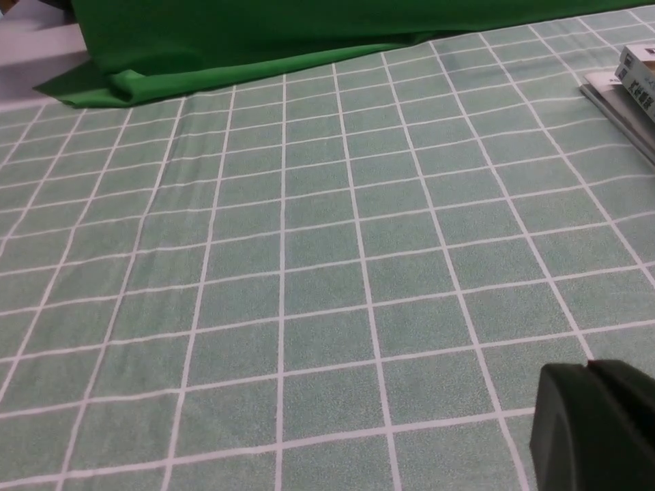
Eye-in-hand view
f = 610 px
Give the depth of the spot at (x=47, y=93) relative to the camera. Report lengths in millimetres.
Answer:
Roughly 664 millimetres.
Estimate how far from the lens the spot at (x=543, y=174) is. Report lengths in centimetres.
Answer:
It's roughly 41.0 centimetres from the lens.
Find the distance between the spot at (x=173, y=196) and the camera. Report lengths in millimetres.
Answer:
It's 472 millimetres away.
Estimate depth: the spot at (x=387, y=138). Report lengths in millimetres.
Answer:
Somewhere near 486 millimetres.
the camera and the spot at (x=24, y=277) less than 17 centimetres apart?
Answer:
no
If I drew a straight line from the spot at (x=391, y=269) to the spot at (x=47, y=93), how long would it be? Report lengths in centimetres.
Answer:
Looks like 48.0 centimetres.
